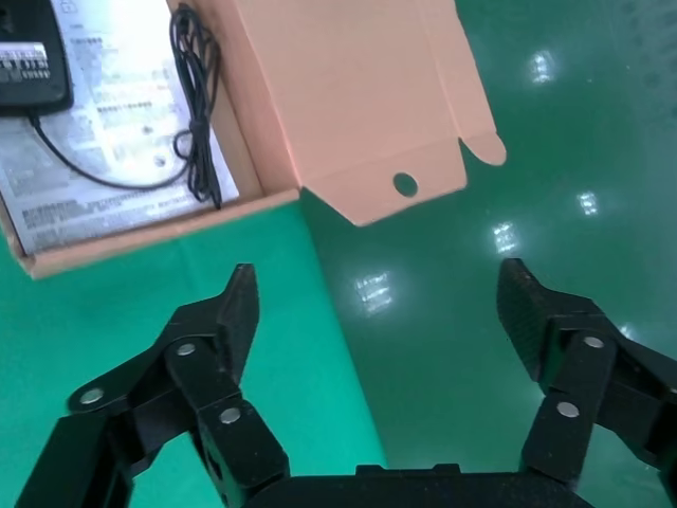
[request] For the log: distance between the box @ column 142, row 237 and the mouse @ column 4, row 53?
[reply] around 13.7 cm
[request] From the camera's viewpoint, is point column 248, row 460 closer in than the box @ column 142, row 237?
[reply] yes
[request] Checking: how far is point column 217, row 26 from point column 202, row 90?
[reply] around 4.9 cm
